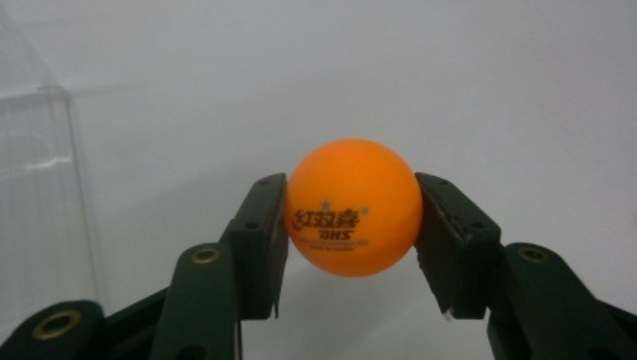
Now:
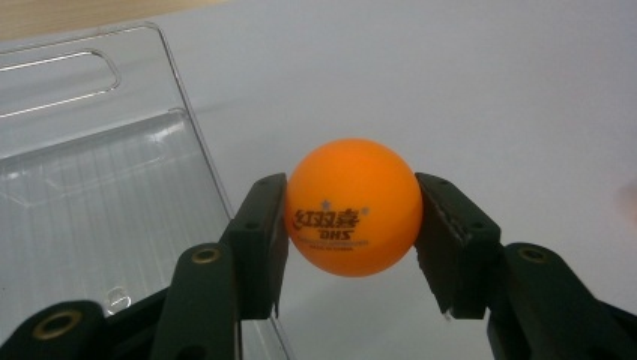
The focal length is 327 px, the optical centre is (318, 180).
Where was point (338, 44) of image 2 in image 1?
[286, 24]
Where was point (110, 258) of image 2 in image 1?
out of view
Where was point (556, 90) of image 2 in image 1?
[553, 90]
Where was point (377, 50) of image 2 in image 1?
[335, 33]
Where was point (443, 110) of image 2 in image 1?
[413, 106]
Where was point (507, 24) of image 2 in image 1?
[493, 14]
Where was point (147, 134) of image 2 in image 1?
[0, 119]
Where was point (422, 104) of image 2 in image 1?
[386, 98]
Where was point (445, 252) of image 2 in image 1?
on the gripper
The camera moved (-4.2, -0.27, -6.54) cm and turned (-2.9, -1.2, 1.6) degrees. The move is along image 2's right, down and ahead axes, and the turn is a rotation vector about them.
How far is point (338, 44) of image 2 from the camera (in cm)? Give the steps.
Same point in image 1: (286, 24)
Lens distortion: small
Without the rotation = (286, 24) rotated by (2.9, 1.2, -1.6) degrees = (287, 4)
Disparity in x = 287 - 338 = -51 px
Pixels from centre = 287 - 318 = -31 px
Depth = (focal length · move right - pixels from centre · move ahead) / disparity = (327 · (-4.2) - (-31) · (-6.54)) / (-51) = (-1373.4 - 202.74) / (-51) = -1576.14 / (-51) = 30.9 cm
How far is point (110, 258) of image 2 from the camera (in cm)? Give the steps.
Same point in image 1: out of view, so can't triangulate
Estimated depth ≈ 20.2 cm
